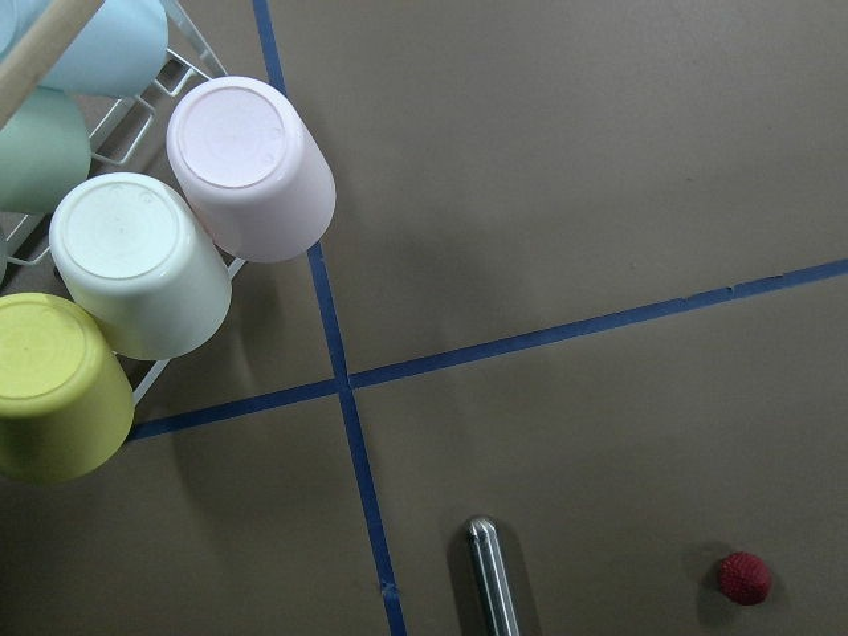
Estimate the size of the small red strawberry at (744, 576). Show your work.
Physical size ≈ 3.0 cm
Edges: (744, 553), (744, 604)
Size in the image = 604 - 553 = 51 px
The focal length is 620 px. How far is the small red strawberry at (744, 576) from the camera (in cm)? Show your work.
Distance = focal length · physical size / size in the image = 620 · 3.0 / 51 = 36.5 cm
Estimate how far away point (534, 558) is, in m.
0.40
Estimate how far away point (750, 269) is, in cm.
41.1
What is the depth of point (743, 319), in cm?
40.8
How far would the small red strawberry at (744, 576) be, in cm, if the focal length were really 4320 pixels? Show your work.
Distance = focal length · physical size / size in the image = 4320 · 3.0 / 51 = 254.1 cm
